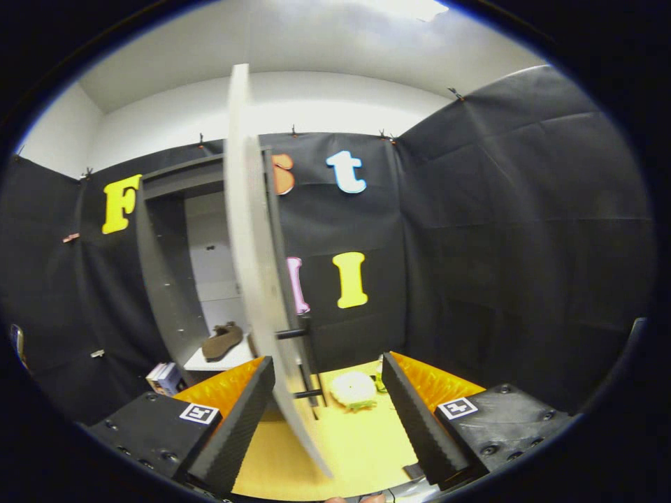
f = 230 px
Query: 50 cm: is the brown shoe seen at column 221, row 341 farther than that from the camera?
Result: yep
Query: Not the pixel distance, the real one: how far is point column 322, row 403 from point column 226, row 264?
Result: about 66.8 cm
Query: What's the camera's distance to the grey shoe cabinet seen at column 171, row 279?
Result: about 54.3 cm
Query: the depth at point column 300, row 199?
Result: about 105.6 cm
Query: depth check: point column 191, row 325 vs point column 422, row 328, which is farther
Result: point column 422, row 328
